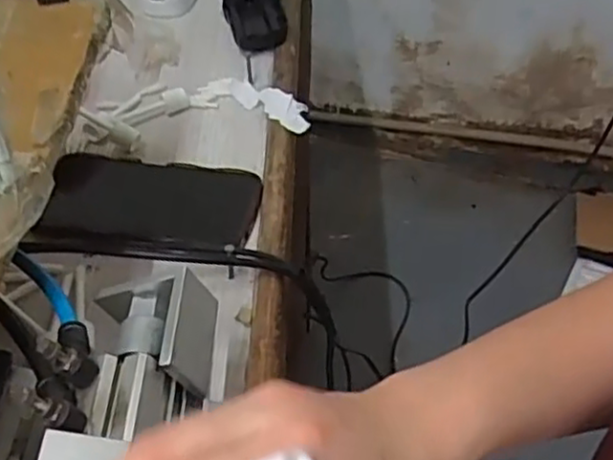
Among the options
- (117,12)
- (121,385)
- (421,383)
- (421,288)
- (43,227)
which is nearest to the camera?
(421,383)

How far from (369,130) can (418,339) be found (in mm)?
559

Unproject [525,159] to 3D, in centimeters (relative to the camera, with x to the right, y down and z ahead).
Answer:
(48.2, -15.5, 161.0)

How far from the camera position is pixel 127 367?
0.340 metres

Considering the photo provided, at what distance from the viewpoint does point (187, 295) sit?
1.257 ft

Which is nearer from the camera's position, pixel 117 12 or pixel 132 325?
pixel 132 325

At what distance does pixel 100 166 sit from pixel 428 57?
111.9 centimetres

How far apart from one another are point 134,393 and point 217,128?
1.106ft

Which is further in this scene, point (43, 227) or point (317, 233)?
point (317, 233)

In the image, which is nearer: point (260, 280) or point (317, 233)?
point (260, 280)

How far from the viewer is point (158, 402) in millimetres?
339

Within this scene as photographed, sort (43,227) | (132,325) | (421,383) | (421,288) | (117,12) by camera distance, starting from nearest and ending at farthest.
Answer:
(421,383) → (132,325) → (117,12) → (43,227) → (421,288)

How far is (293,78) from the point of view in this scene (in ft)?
2.170

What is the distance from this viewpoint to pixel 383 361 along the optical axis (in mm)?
1358

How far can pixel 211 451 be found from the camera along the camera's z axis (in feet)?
0.738

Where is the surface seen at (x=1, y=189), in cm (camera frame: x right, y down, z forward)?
(-14.7, -1.9, 34.2)

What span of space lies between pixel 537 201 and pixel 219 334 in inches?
51.90

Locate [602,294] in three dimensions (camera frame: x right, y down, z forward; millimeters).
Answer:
(142, 31, 350)

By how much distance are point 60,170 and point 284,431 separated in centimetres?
41.1

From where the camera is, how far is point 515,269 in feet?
4.745

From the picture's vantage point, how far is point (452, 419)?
0.926 feet

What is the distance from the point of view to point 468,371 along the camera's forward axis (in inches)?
12.27

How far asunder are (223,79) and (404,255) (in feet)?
3.084
